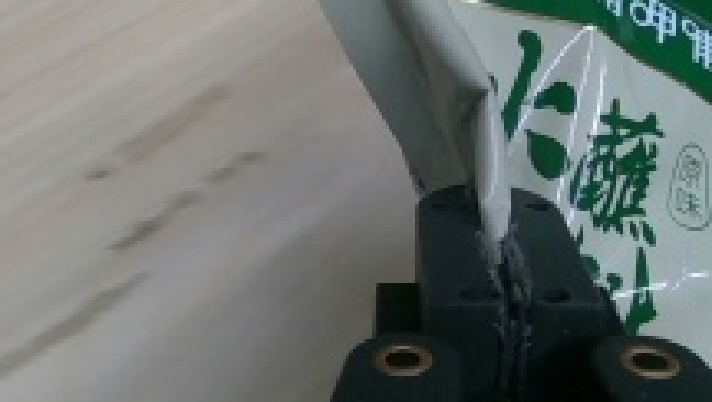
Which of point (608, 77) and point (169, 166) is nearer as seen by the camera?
point (608, 77)

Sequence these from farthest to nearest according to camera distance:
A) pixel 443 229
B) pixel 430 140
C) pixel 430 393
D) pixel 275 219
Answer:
pixel 275 219, pixel 430 140, pixel 443 229, pixel 430 393

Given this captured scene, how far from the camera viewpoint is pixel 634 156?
0.413 ft

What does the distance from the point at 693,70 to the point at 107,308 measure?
163 mm

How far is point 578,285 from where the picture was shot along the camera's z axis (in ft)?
0.273

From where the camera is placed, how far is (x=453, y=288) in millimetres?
83

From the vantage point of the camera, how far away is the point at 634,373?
0.228 ft

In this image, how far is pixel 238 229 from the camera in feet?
0.715

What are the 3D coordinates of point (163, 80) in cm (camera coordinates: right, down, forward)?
(-6.2, -3.9, 23.9)

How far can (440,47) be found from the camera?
0.101m

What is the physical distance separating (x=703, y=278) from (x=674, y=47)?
0.045 m

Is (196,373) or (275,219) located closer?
(196,373)

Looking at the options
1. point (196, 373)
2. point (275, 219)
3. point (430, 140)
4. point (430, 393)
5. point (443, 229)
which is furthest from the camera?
point (275, 219)

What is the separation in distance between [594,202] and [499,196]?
3.3cm

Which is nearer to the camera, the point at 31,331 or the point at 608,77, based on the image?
the point at 608,77

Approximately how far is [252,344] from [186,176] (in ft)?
0.188

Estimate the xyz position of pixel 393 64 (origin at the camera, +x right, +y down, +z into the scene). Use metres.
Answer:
(0.006, -0.022, 0.114)

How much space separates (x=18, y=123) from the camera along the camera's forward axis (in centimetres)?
23.1

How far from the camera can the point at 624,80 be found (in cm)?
12.4

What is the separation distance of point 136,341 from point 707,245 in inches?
5.84

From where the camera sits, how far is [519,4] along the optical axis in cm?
11.4

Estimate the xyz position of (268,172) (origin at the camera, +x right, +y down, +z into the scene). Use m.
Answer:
(-0.027, -0.009, 0.226)

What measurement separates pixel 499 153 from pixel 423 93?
0.021 meters
